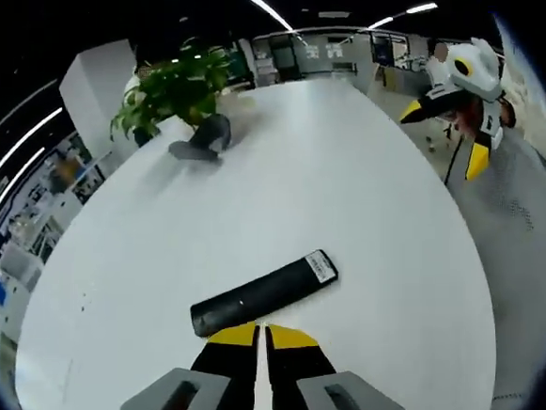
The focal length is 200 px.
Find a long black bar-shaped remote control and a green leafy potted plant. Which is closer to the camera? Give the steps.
Long black bar-shaped remote control: pixel (265, 291), depth ≈ 17.7 cm
Green leafy potted plant: pixel (172, 88), depth ≈ 35.4 cm
Comparison: 17.7 < 35.4
Closer to the camera: long black bar-shaped remote control
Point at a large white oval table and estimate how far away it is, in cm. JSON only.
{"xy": [357, 199], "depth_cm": 24.8}
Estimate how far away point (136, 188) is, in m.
0.477
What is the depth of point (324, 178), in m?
0.296
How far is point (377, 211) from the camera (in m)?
0.227
